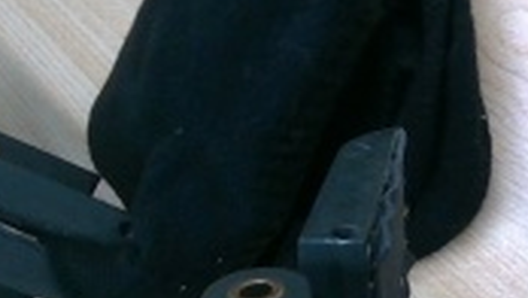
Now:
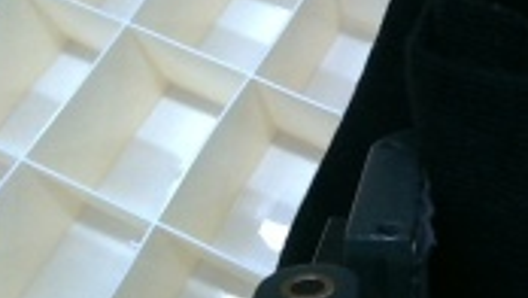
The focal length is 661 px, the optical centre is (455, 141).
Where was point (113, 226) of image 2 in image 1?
out of view
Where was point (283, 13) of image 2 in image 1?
out of view
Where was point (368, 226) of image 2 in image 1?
on the gripper
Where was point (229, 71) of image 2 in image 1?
out of view
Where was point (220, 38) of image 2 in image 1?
out of view
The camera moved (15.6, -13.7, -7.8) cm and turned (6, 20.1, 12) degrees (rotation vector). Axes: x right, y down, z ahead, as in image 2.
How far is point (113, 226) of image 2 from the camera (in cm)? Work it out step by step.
Match in image 1: out of view, so can't triangulate
Depth by eye ≈ 27.0 cm
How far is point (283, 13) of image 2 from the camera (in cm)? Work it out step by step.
Match in image 1: out of view, so can't triangulate
Depth by eye ≈ 31.2 cm
